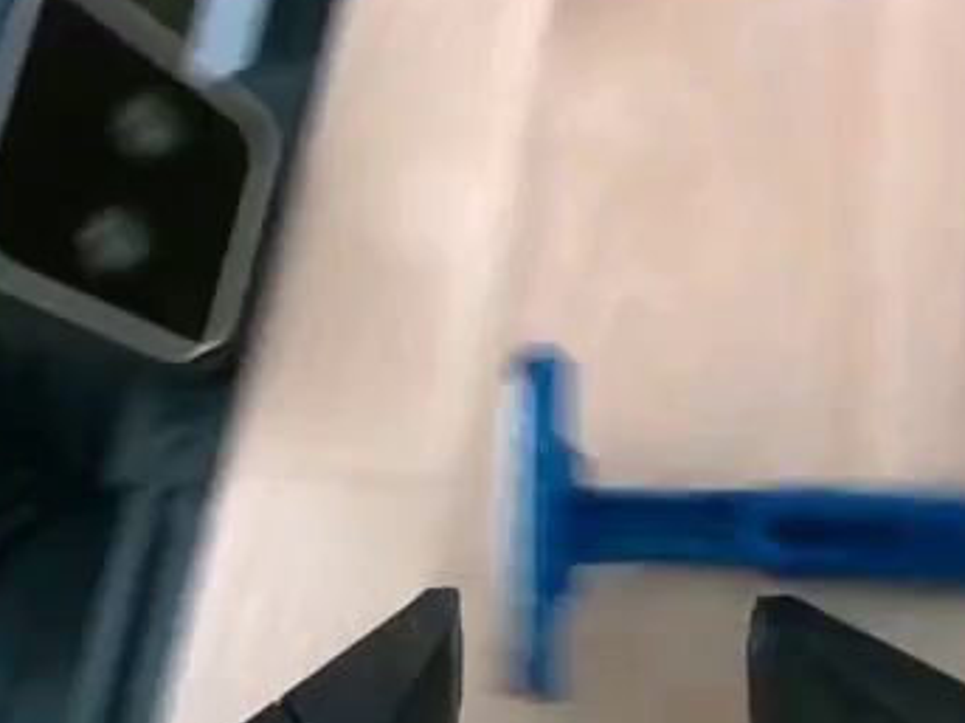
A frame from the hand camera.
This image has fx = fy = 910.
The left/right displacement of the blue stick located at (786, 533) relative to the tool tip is 2 cm right.
